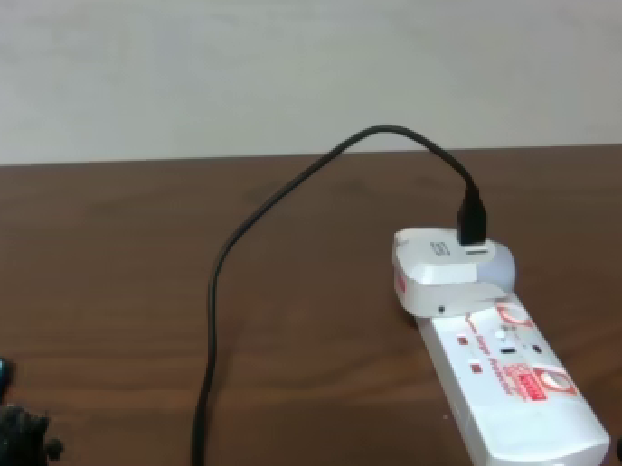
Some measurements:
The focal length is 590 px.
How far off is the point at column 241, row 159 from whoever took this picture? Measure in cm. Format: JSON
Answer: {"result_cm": 61.3}
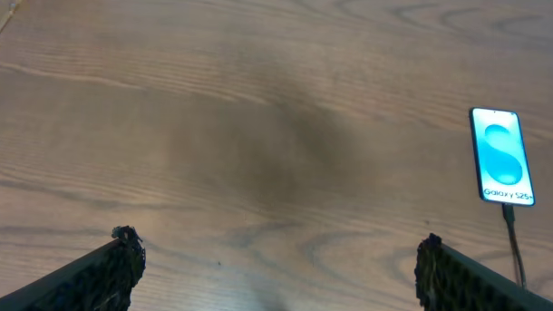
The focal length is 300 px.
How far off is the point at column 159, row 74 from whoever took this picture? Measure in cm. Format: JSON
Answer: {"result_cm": 50.1}
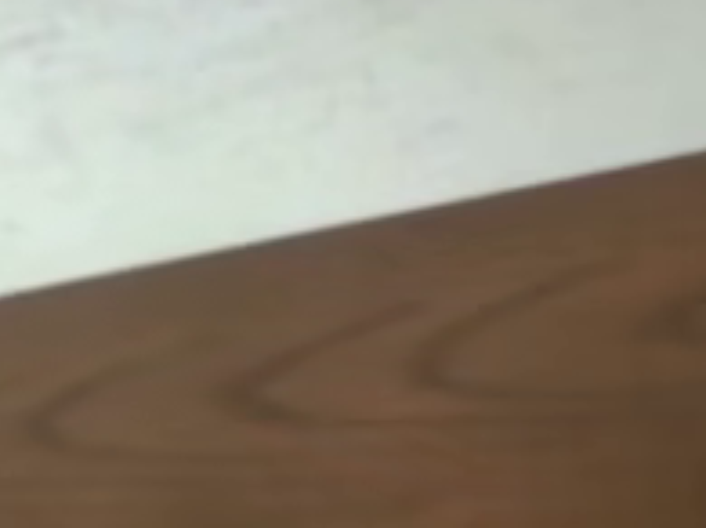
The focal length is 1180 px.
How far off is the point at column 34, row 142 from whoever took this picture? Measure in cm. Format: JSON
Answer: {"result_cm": 59.5}
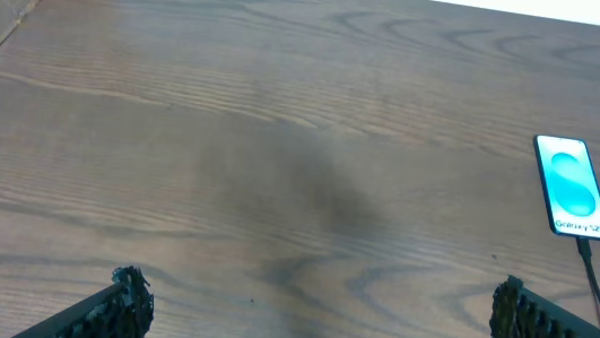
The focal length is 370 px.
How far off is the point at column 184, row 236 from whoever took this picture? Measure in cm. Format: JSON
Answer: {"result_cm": 44.3}
